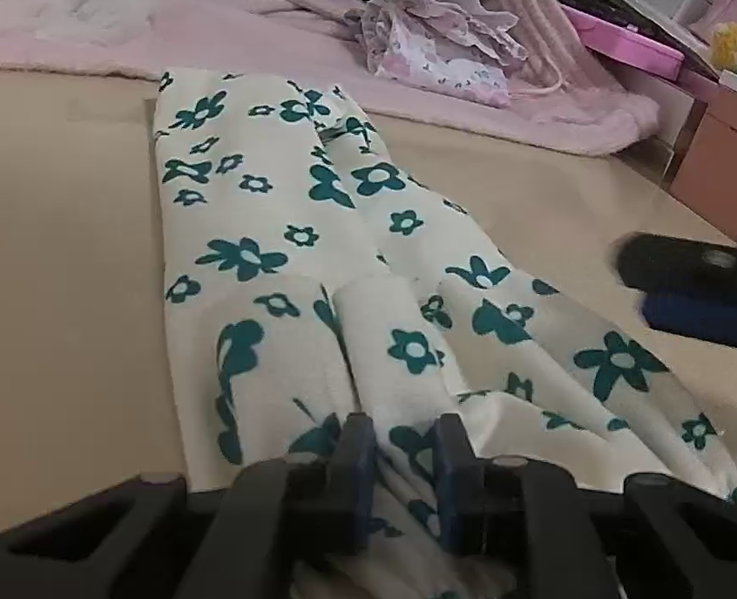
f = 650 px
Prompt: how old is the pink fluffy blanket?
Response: can't tell from a photo

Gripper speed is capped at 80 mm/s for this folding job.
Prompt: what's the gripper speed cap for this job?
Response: It's capped at 80 mm/s.

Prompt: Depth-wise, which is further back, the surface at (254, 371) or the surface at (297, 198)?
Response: The surface at (297, 198) sits farther back.

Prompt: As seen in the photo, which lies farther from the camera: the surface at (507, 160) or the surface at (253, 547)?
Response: My answer is the surface at (507, 160).

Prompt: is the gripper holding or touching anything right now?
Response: It looks like it has the near end of the white flower-print fabric between its jaws.

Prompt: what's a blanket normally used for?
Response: It's for keeping someone warm, usually in bed or while resting.

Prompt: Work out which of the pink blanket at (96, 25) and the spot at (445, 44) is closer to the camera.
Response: The pink blanket is closer.

